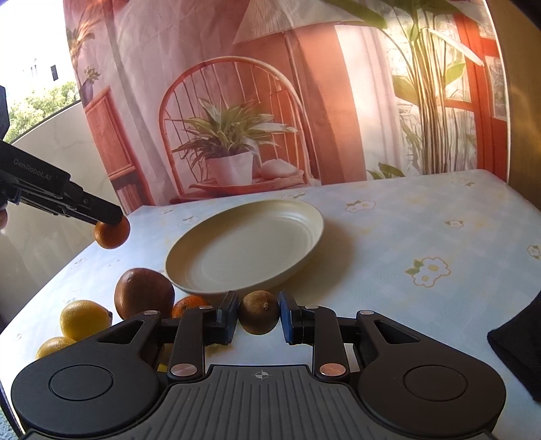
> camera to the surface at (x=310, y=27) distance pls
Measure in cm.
approximately 37.7cm
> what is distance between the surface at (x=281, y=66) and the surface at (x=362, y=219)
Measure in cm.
approximately 37.6cm
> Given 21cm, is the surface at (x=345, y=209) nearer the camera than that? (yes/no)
no
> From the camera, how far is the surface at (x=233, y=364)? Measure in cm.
approximately 17.8cm
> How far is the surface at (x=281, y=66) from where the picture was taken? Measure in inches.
approximately 17.6in
